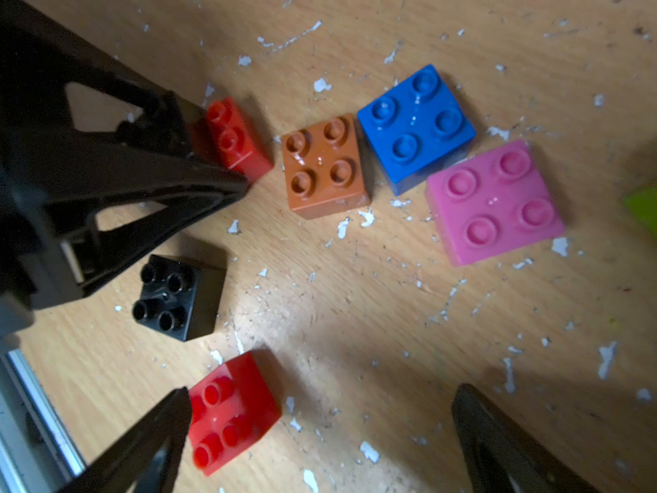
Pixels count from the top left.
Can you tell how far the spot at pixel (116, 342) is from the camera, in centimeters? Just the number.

15.3

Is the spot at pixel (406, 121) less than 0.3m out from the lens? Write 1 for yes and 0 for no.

1

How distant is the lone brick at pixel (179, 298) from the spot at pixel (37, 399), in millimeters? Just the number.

176

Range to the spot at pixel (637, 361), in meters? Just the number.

0.096

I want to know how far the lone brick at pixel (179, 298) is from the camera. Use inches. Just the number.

4.8

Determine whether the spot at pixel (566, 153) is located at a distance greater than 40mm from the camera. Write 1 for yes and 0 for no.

1

